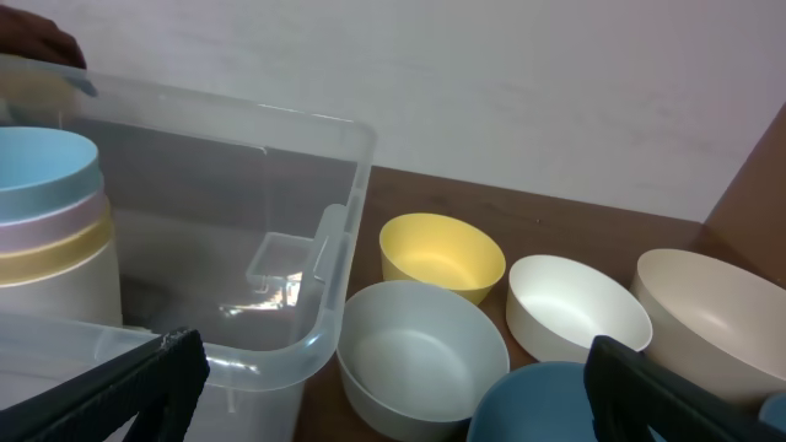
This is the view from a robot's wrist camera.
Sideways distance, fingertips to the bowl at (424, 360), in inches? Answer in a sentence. Compared with the fingertips, the bowl at (424, 360) sits off to the side by 1.0 inches to the right.
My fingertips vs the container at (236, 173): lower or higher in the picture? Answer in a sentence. The fingertips are lower in the picture.
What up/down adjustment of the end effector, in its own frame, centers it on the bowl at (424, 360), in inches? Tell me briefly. You'd move 6.0 inches down.
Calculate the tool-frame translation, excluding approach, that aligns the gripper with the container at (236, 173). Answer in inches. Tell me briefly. Go 5.6 inches to the left and 1.6 inches down.
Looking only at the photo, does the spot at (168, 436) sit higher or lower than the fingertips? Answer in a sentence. In the photo, the spot at (168, 436) appears lower than the fingertips.
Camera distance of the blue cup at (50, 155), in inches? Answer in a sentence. Measured from the camera, the blue cup at (50, 155) is 8.7 inches away.
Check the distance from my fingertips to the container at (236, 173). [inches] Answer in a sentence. Right now, the container at (236, 173) is 12.3 inches from the gripper tips.
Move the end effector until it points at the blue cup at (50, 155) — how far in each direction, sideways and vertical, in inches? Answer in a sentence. In the plane at right angles to the fingers, the tool must move to align with the blue cup at (50, 155) by 7.5 inches to the left and 0.5 inches up.
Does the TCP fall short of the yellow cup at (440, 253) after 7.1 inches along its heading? Yes
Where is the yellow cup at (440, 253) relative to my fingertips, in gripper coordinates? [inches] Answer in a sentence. It's 2.0 inches to the right, 5.4 inches down and 11.7 inches forward in the gripper's frame.
